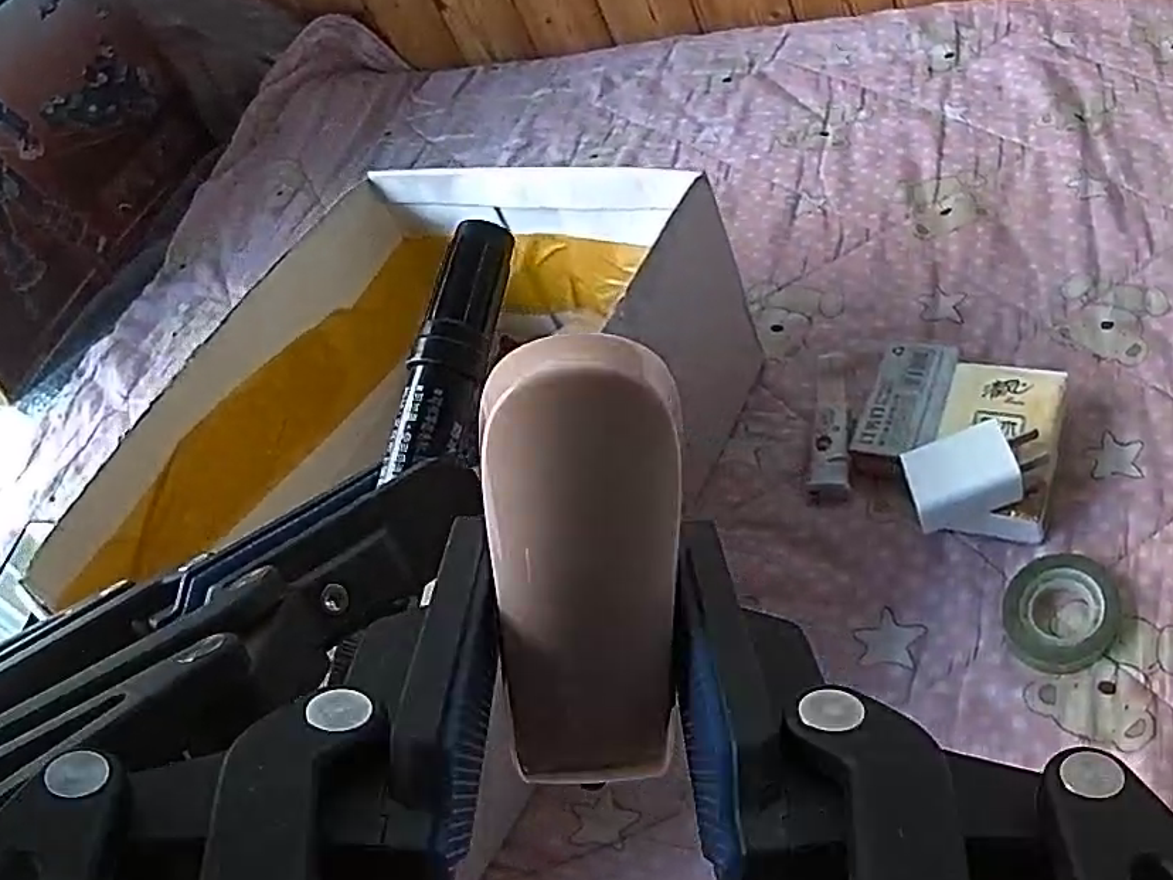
Rotating the image by a full turn, which half holds the small tube at x=830, y=444, left or right?
Right.
After the wrist spins the camera 360 degrees about its viewing axis, where does the white charger at x=965, y=479 appear, left or right?
Right.
Is the left half of the image free of the tape roll at x=1071, y=607?
Yes.
Where would the tissue pack at x=1000, y=415 land, bottom or top, once the image is given a quarter-turn clockwise?
Bottom.
To widen the gap between the small tube at x=830, y=444 and the tape roll at x=1071, y=607, which way in the picture should the small tube at x=830, y=444 be slid, right or left?
Left.
